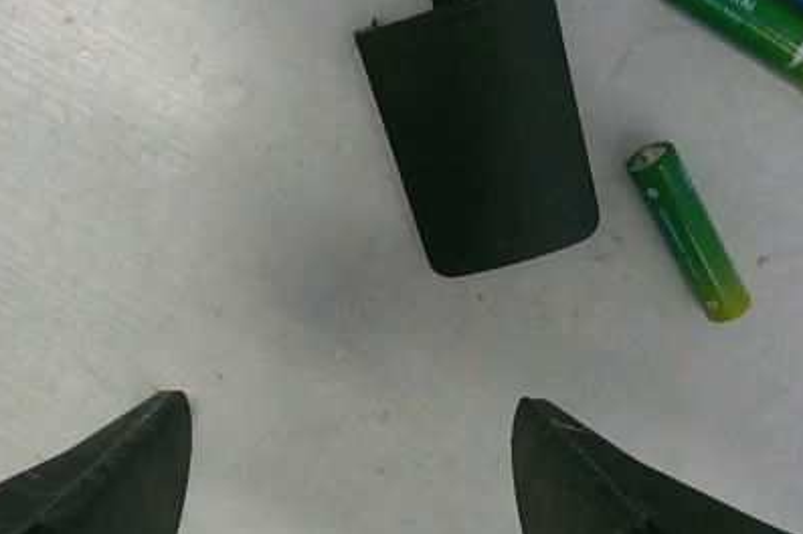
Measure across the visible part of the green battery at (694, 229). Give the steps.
Physical span ≈ 1.0 cm
Opposite edges: (666, 244), (711, 221)
Span in pixels = √((711 − 666)² + (244 − 221)²) = 51 px
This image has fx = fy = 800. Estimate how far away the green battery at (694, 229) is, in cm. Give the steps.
Distance = focal length × physical span ÷ span in pixels = 800 × 1.0 ÷ 51 = 15.7 cm
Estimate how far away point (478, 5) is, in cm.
14.8
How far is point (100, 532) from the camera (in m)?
0.099
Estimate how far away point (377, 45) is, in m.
0.152
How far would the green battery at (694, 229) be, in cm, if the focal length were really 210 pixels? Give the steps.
Distance = focal length × physical span ÷ span in pixels = 210 × 1.0 ÷ 51 = 4.1 cm
